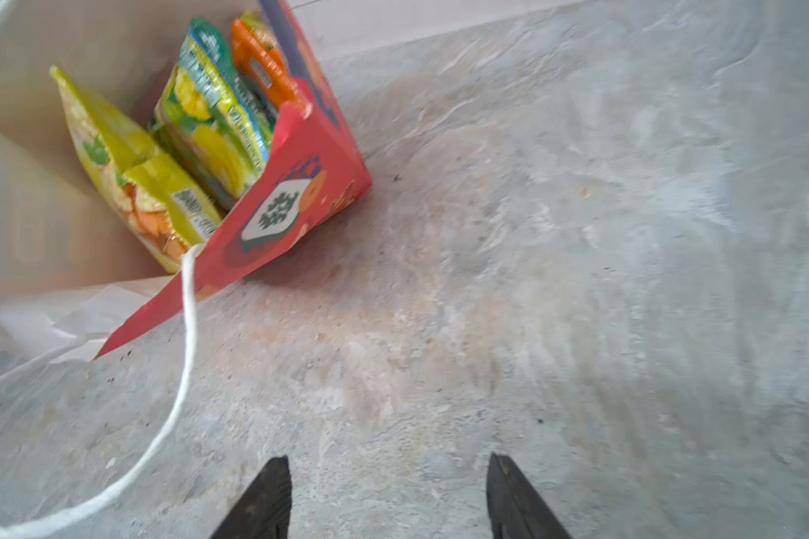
### Which side of the yellow packet seen at (138,171) do I put my fingers on to slide it farther from the gripper, left or right, in the camera view?
Right.

### In the camera image, with column numbers increasing leftward, does the green-teal packet seen at (209,124) have a larger or smaller column number than the gripper?
Larger.

